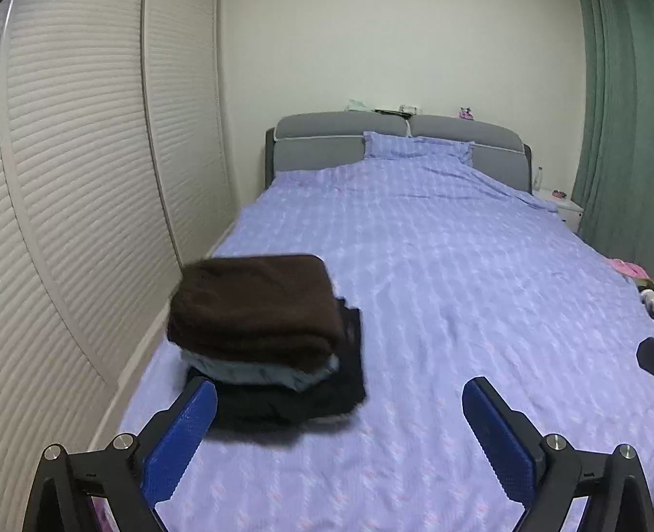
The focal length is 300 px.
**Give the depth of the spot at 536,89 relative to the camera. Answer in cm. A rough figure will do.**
163 cm.

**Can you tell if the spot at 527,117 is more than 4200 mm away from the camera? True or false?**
False.

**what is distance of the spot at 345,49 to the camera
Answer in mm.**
1797 mm.

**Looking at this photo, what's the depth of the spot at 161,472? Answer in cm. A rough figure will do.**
6 cm.

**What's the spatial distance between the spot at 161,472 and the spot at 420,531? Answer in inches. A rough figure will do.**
18 in.

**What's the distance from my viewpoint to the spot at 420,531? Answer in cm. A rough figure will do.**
30 cm.

